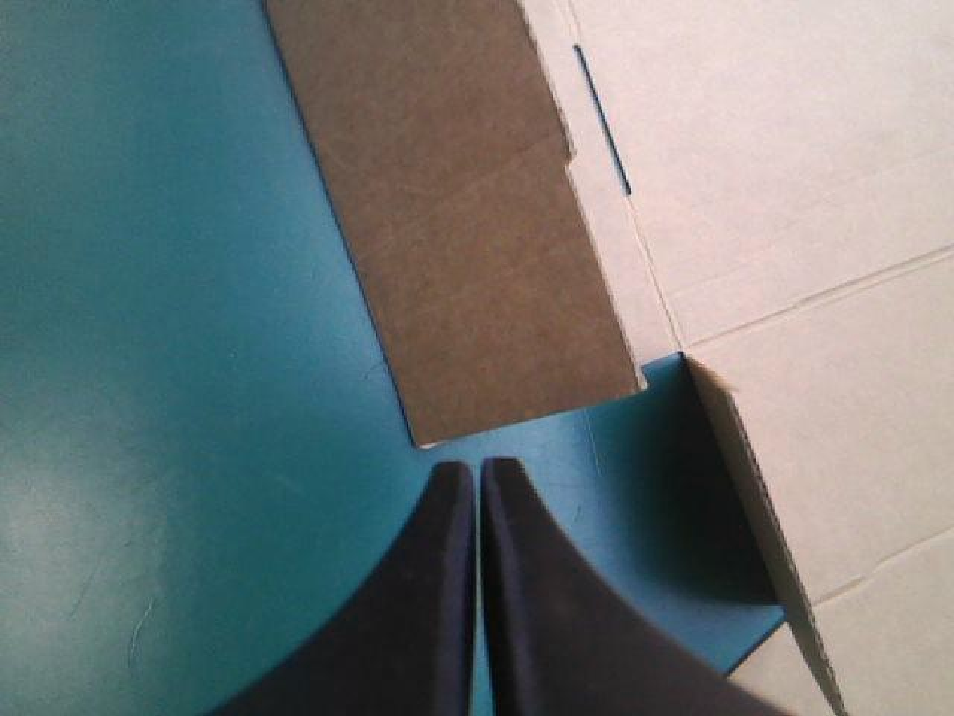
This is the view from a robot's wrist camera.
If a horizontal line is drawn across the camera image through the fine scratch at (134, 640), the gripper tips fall above it.
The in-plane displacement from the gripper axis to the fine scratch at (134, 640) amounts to 10.9 cm to the left and 10.9 cm down.
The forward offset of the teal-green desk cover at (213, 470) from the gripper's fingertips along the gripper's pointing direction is 11.3 cm.
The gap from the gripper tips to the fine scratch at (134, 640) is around 17.7 cm.
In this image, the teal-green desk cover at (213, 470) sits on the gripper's left.
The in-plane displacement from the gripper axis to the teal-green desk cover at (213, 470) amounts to 8.6 cm to the left and 6.2 cm down.
